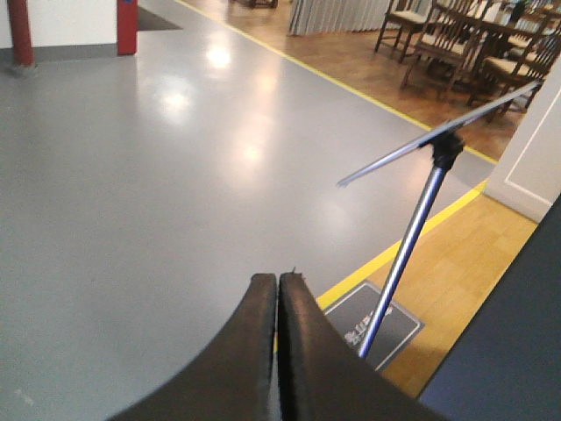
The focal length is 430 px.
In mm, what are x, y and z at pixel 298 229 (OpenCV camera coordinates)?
(84, 169, 2076)

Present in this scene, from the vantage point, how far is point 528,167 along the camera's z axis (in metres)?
2.575

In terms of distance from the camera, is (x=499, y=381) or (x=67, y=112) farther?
(x=67, y=112)

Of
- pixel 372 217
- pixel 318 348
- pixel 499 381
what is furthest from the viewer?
pixel 372 217

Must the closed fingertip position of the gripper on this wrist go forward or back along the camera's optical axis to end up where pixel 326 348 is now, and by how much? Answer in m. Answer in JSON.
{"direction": "back", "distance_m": 0.040}

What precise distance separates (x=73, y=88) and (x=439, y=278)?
2517mm

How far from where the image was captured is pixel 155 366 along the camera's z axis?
4.445 ft

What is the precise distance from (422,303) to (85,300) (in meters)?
1.301

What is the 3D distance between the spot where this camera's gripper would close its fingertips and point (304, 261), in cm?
179.3

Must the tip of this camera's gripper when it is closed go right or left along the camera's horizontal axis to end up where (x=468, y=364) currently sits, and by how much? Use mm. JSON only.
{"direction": "right", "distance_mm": 185}

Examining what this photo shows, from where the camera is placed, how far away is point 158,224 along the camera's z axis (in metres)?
1.919

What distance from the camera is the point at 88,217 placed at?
73.90 inches

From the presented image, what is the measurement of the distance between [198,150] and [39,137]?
82.8cm

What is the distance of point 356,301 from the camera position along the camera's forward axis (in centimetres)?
174.3

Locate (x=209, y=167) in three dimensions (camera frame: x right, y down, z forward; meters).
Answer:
(-0.390, -0.149, 2.404)

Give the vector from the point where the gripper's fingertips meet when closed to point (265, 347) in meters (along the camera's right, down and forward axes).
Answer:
(-0.003, -0.002, -0.040)

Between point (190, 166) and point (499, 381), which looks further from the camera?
point (190, 166)

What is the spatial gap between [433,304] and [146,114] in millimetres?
2026

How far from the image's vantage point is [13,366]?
4.191 feet

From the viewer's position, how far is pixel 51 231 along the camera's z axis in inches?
69.62

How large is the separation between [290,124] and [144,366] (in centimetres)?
207.8

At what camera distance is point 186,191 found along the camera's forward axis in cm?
217.0

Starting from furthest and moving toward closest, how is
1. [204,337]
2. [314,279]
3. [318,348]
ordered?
[314,279]
[204,337]
[318,348]

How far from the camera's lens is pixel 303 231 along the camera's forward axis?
2.064 meters

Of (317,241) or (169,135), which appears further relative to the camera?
(169,135)

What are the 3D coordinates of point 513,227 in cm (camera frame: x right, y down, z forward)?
(129.8, 18.9, 246.3)

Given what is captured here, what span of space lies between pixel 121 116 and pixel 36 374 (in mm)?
1782
